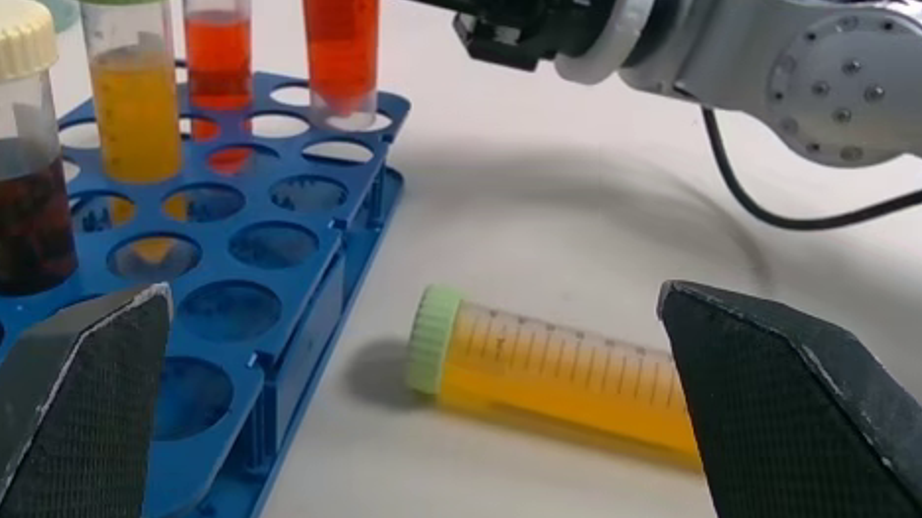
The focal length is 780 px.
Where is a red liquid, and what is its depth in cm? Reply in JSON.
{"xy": [339, 10], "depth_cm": 30.0}
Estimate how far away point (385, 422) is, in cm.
24.0
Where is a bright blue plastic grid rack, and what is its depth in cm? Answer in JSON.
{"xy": [264, 241], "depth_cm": 25.6}
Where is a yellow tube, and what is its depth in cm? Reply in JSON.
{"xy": [493, 365], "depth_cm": 24.3}
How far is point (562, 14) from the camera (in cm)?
28.5
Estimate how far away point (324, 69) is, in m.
0.318
